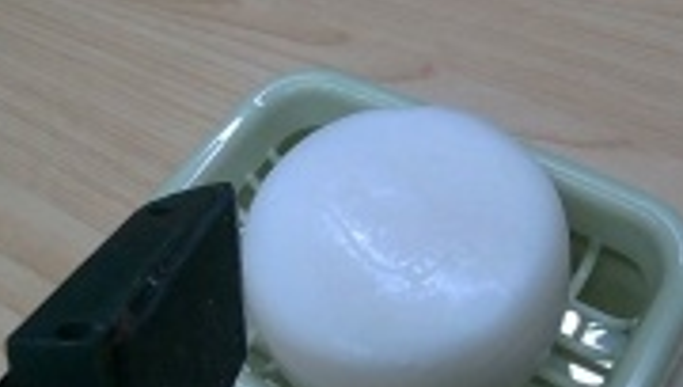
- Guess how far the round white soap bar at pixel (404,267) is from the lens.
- 15.2 cm
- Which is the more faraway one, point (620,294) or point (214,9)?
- point (214,9)
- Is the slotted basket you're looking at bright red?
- No, the slotted basket is pale green.
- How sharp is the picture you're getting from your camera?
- Soft and somewhat blurry.
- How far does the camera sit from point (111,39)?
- 29.3 cm
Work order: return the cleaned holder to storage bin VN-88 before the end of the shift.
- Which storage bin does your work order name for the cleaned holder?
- Bin VN-88
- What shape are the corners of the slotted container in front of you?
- The container's corners are rounded.
